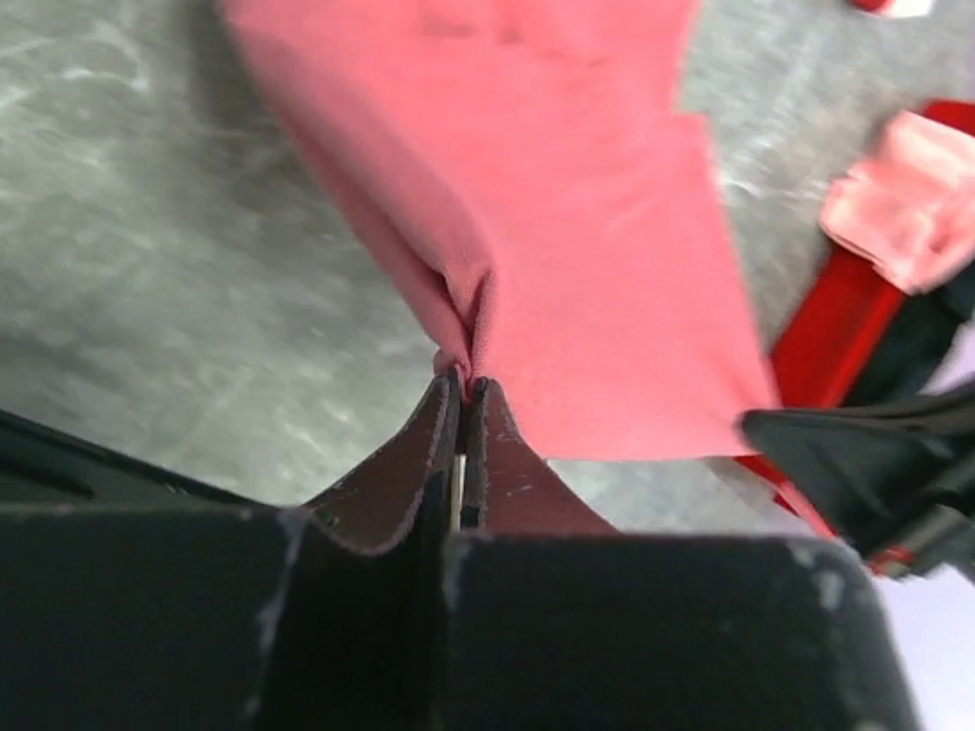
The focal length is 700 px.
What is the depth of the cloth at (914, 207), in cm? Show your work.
Physical size ≈ 14.2 cm
Edges: (874, 261), (969, 135)
Size in the image = sqrt((969 - 874)^2 + (261 - 135)^2) = 158 px
Depth = focal length * physical size / size in the image = 700 * 14.2 / 158 = 62.9 cm
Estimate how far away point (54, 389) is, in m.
0.25
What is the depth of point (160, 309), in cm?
26.2
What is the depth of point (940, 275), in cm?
59.8
